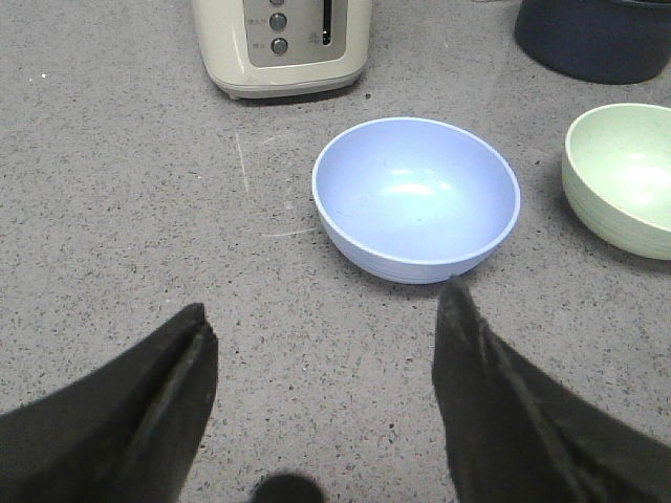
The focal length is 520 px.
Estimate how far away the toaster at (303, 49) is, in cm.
44.8
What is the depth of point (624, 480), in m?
0.06
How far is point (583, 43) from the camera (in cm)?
47.5
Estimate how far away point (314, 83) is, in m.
0.46
